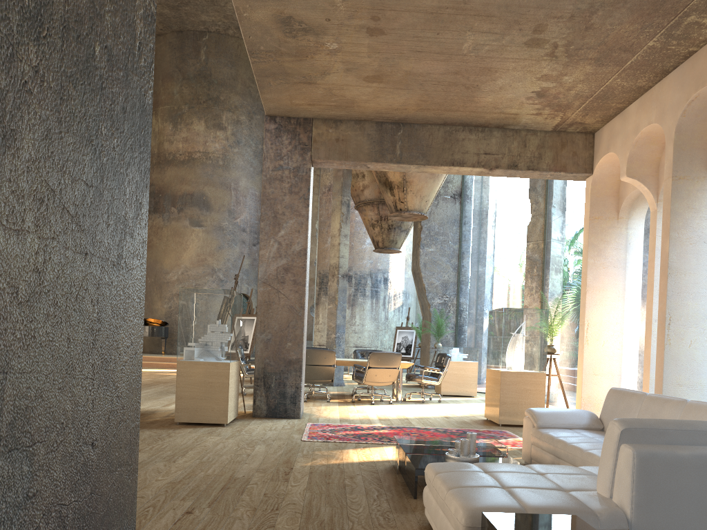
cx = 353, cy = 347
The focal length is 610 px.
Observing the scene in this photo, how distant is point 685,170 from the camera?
600cm

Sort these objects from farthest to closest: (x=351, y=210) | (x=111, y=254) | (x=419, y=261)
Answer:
(x=351, y=210) → (x=419, y=261) → (x=111, y=254)

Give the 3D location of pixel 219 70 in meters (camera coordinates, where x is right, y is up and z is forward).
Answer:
(-4.64, 9.60, 21.08)

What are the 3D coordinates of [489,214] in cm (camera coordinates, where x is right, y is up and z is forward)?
(653, 636, 2906)

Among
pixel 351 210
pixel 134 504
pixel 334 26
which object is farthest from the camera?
pixel 351 210

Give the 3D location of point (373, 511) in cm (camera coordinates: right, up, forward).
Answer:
(12, -98, 362)

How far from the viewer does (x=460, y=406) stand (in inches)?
410

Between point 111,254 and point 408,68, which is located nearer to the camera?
point 111,254

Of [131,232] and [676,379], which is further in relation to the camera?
[676,379]

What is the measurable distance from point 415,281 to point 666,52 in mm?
9891

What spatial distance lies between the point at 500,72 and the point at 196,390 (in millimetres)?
4697

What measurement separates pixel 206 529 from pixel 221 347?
25498mm

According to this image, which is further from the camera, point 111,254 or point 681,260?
point 681,260

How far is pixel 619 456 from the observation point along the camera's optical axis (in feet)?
8.45

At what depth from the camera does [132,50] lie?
1063mm

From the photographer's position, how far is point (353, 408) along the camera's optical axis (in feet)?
30.7

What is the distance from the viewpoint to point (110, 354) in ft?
3.33

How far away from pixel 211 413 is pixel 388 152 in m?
3.95

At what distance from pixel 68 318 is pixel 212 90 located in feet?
73.8

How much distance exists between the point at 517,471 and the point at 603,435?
183 cm

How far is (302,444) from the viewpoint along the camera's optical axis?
5853 mm

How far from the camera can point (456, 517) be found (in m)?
2.52

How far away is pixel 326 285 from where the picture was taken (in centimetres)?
2131
